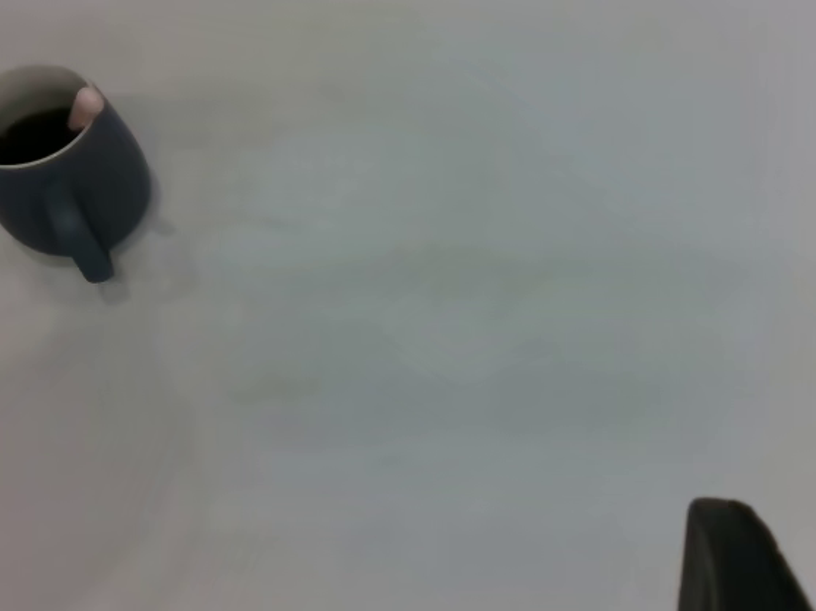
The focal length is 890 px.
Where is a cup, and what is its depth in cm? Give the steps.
Pixel: (65, 177)
Endpoints: (71, 70), (71, 257)
Span in pixels = 257 − 70 = 187 px
Real span ≈ 11.0 cm
Depth = focal length × real span / span in pixels = 890 × 11.0 / 187 = 52.4 cm
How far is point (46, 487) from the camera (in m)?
0.477
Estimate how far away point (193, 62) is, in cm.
62.9
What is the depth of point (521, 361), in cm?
51.6
